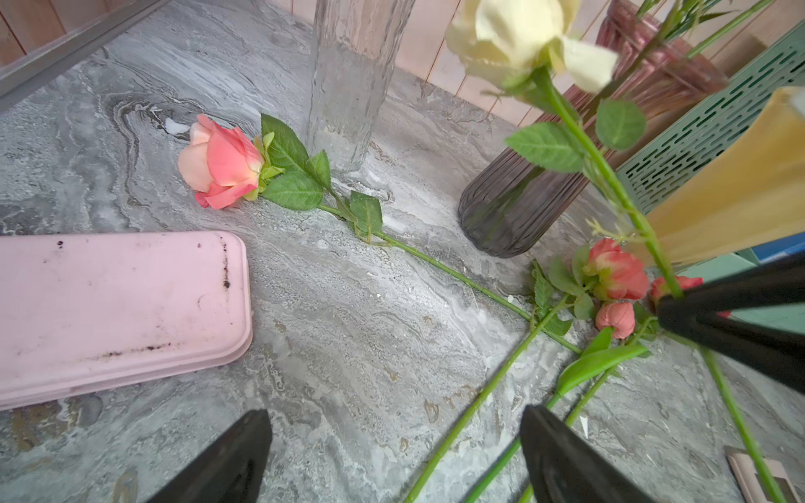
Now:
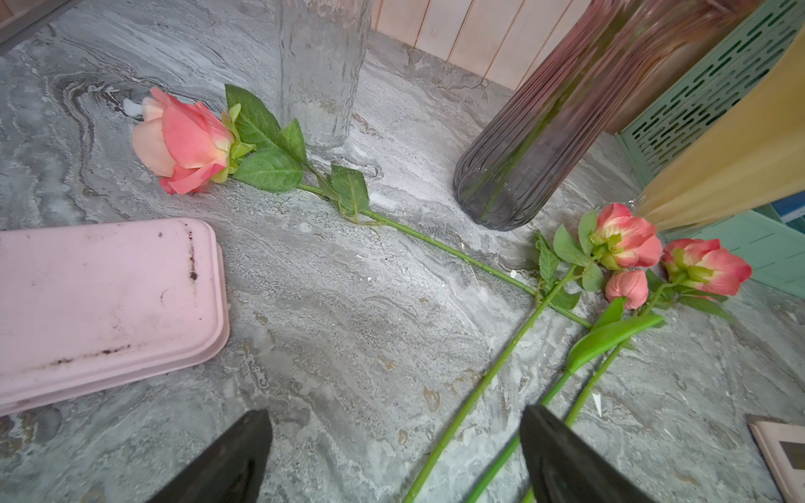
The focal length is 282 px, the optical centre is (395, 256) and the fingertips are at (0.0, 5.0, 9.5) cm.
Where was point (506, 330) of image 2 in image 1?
[501, 351]
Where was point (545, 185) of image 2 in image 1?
[543, 217]
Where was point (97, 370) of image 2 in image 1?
[140, 363]
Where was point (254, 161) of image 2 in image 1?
[281, 182]
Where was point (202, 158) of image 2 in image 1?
[236, 177]
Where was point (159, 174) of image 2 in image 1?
[195, 189]
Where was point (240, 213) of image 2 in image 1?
[264, 228]
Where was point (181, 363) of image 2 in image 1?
[212, 362]
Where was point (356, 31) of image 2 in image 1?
[381, 76]
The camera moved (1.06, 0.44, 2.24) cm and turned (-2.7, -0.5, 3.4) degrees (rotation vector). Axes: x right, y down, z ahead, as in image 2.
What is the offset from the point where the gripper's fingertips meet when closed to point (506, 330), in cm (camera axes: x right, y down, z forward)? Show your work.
Match in image 1: (501, 351)
Lens distortion: small
Corrected for the turn = (501, 351) rotated by (2.7, 0.5, -3.4) degrees = (507, 330)
Parallax in x = 507 - 506 = 1 px, too small to triangulate
Estimated depth ≈ 26.2 cm
Right of the camera ≈ 10.3 cm
Down from the camera ≈ 6.4 cm
Offset = (right, down, depth) - fingertips = (10.3, 6.4, 26.2) - (0.0, 5.0, 9.5) = (10.3, 1.4, 16.7) cm
Between the fingers? no
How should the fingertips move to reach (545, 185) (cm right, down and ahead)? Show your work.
Match in image 1: (543, 217)
Lens distortion: small, but non-square pixels can throw off triangulation
Estimated depth ≈ 26.7 cm
Right of the camera ≈ 14.2 cm
Down from the camera ≈ -6.4 cm
Offset = (right, down, depth) - fingertips = (14.2, -6.4, 26.7) - (0.0, 5.0, 9.5) = (14.2, -11.4, 17.2) cm
Between the fingers? no
